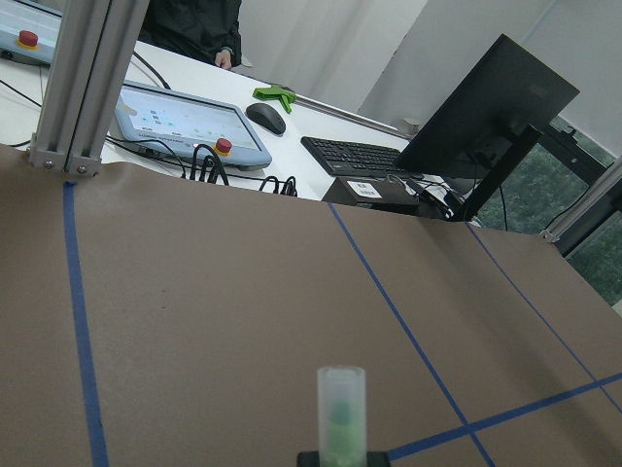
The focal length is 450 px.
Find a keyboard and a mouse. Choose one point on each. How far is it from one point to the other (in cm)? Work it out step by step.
Keyboard: pixel (340, 158), depth ~ 117.4 cm
Mouse: pixel (259, 112), depth ~ 110.9 cm
Gap in the image plane ~ 22.6 cm
Depth gap = 117.4 - 110.9 = 6.5 cm
Straight-line distance = sqrt(gap in the image plane**2 + depth gap**2) = sqrt(22.6**2 + 6.5**2) = 23.5 cm
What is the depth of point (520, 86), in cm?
95.8
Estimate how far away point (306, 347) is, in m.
0.492
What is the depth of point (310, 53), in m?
2.580
